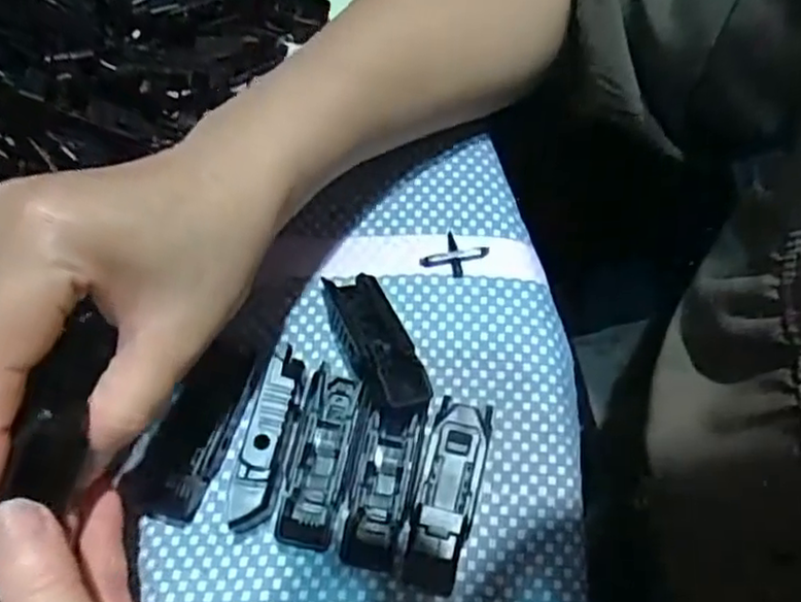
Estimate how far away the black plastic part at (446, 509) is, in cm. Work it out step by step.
Opposite edges: (468, 404), (422, 592)
Physical size ≈ 6.9 cm
Size in the image = √((468 − 422)² + (592 − 404)²) = 194 px
Focal length ≈ 700 px
Distance = focal length × physical size ÷ size in the image = 700 × 6.9 ÷ 194 = 24.9 cm
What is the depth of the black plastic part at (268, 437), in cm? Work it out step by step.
Opposite edges: (290, 346), (241, 532)
Physical size ≈ 7.1 cm
Size in the image = √((290 − 241)² + (532 − 346)²) = 192 px
Distance = focal length × physical size ÷ size in the image = 700 × 7.1 ÷ 192 = 25.9 cm
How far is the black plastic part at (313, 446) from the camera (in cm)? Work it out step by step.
Opposite edges: (325, 365), (294, 546)
Physical size ≈ 6.8 cm
Size in the image = √((325 − 294)² + (546 − 365)²) = 184 px
Distance = focal length × physical size ÷ size in the image = 700 × 6.8 ÷ 184 = 25.9 cm
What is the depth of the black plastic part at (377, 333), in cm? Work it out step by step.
Opposite edges: (346, 285), (406, 409)
Physical size ≈ 5.4 cm
Size in the image = √((406 − 346)² + (409 − 285)²) = 138 px
Distance = focal length × physical size ÷ size in the image = 700 × 5.4 ÷ 138 = 27.4 cm
